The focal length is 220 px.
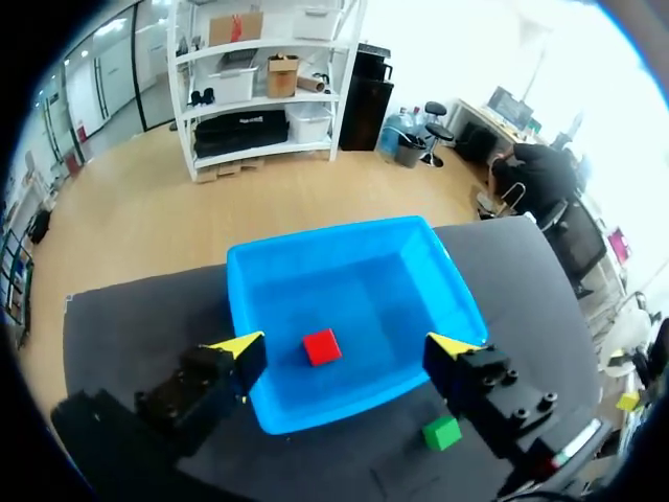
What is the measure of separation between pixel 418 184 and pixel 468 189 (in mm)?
646

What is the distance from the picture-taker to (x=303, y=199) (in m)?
1.362

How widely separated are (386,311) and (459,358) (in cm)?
19.3

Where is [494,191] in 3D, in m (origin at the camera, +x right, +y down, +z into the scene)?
(1.322, -0.562, 1.546)

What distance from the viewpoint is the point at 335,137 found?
1.511m

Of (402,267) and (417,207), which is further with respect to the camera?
(417,207)

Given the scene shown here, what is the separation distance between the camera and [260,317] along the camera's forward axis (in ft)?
0.727

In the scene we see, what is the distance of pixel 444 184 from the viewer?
5.926ft

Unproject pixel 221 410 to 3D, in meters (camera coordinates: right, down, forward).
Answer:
(-0.044, 0.055, 0.055)

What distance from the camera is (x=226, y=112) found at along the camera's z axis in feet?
4.105

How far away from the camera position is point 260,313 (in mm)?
224

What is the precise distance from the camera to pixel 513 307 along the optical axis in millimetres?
294

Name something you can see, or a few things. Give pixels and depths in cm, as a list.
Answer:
- red cube [320,346]: 19.2 cm

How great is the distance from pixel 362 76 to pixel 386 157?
0.787 metres

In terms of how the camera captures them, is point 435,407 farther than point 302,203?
No

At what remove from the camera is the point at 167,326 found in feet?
0.639

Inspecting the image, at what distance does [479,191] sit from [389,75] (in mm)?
1439

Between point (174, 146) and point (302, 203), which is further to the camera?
point (174, 146)
